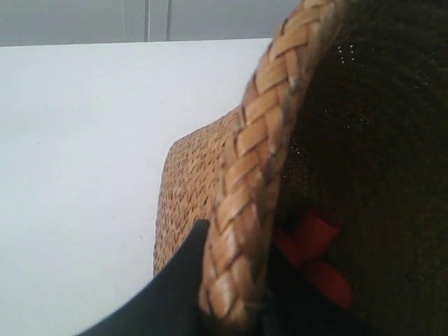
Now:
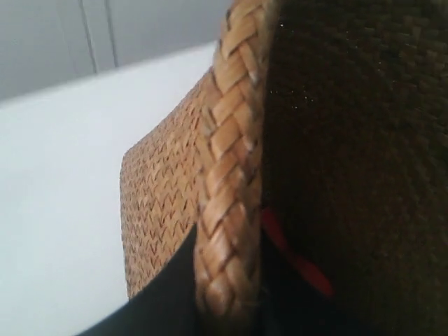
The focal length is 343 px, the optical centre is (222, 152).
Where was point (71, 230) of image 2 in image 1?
[107, 180]
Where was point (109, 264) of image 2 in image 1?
[139, 224]
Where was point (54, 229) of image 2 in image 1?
[90, 175]
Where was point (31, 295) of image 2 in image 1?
[54, 234]
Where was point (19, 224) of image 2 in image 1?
[58, 160]
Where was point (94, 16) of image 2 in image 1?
out of view
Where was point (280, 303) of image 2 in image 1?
on the gripper
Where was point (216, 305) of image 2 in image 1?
moved
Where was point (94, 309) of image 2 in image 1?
[115, 265]
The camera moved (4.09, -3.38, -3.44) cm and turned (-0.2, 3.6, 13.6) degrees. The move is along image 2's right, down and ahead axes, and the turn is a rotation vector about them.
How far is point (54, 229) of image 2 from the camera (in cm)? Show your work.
In image 1: (90, 175)
Lens distortion: small
With the camera's turn undone = (90, 175) rotated by (0.2, -3.6, -13.6) degrees = (74, 208)
Disparity in y = 208 - 229 = -21 px
Pixels from centre = 208 - 152 = 56 px
Depth = (focal length · move down - pixels from centre · move ahead) / disparity = (343 · (-3.38) - 56 · (-3.44)) / (-21) = (-1159.34 - (-192.64)) / (-21) = -966.7 / (-21) = 46.0 cm
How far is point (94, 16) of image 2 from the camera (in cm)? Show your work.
In image 1: out of view, so can't triangulate
Depth by eye ≈ 65.6 cm
